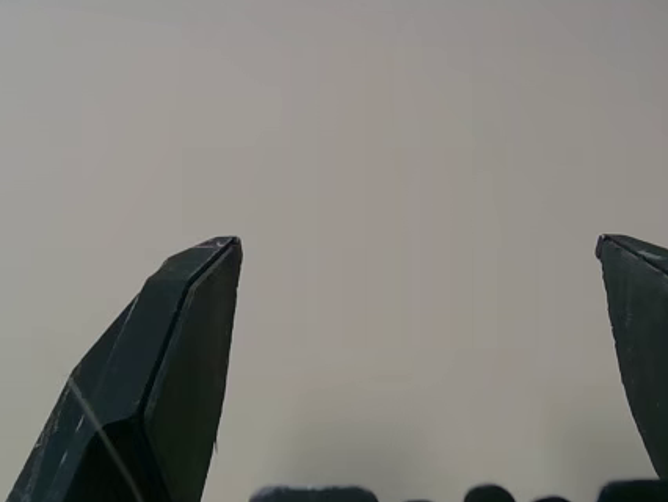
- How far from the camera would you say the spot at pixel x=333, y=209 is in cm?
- 27.0 cm
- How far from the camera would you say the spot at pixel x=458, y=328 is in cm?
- 21.9 cm
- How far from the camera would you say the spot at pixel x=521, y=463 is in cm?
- 18.1 cm
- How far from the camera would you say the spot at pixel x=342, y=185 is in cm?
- 28.3 cm
